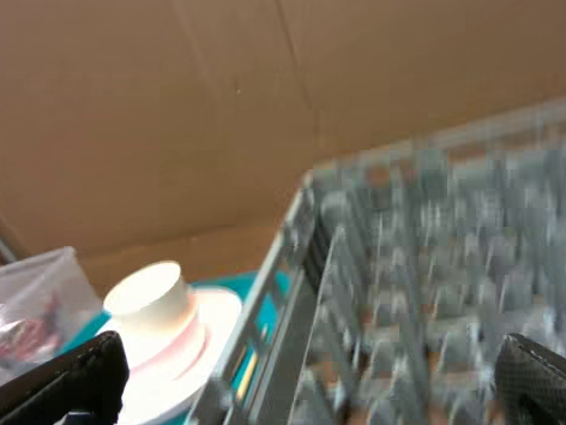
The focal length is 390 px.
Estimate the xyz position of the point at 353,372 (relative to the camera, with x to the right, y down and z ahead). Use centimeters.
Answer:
(5.2, 11.7, 28.3)

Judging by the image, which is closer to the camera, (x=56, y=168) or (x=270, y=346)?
(x=270, y=346)

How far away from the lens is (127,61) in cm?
62.7

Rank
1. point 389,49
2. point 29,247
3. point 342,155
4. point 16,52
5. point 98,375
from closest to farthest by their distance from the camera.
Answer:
point 98,375, point 389,49, point 342,155, point 16,52, point 29,247

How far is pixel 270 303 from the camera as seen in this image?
345 millimetres

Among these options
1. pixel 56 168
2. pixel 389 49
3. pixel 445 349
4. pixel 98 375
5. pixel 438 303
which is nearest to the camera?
pixel 98 375

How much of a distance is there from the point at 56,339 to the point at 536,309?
0.55m

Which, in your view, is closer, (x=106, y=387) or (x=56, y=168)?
(x=106, y=387)

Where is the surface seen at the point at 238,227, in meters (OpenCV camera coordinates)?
(-0.079, 0.027, 0.705)

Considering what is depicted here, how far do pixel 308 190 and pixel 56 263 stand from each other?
35.0 centimetres

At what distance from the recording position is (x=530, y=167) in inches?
15.51

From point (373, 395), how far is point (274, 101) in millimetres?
443

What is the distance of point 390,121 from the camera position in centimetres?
55.8

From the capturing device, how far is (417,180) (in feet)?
1.53

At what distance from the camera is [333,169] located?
491 mm

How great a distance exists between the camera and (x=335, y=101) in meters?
0.57

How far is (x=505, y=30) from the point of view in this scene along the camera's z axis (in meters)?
0.47

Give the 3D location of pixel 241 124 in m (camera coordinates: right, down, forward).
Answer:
(-0.065, -0.140, 0.625)

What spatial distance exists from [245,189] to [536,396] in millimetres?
621

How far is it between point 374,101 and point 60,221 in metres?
0.69

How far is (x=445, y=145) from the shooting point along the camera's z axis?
44.3 centimetres

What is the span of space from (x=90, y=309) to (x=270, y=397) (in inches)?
16.52
